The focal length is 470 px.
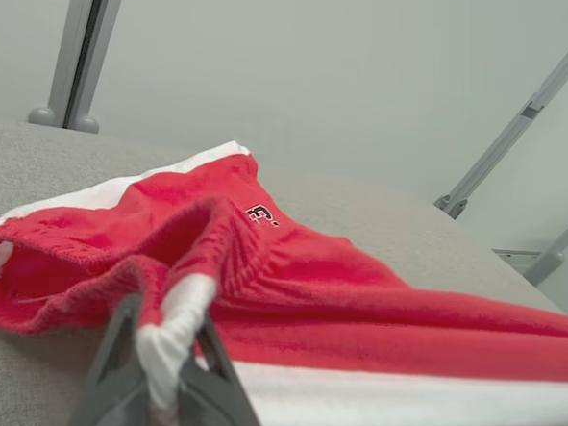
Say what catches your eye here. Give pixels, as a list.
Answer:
- waistband (165, 346)

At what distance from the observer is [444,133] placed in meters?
1.197

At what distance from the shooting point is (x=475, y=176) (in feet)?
4.383

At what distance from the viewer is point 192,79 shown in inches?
31.53

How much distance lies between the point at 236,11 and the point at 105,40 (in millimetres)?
209

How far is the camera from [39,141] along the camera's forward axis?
1.227 ft

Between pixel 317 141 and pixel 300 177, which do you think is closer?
pixel 300 177

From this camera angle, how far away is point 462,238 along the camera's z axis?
66.5 centimetres

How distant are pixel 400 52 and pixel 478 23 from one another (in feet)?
0.540

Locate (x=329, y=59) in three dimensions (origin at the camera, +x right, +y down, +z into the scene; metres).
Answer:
(0.073, -0.269, 0.914)

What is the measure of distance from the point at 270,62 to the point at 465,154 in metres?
0.636

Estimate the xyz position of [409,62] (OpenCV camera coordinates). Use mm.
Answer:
(229, -282, 1011)

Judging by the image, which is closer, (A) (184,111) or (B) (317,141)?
(A) (184,111)

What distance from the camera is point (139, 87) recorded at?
761 millimetres

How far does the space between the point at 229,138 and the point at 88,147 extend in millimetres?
521

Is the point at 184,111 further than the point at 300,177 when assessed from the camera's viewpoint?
Yes

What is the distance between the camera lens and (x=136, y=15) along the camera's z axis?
0.694 metres

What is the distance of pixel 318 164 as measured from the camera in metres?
1.070
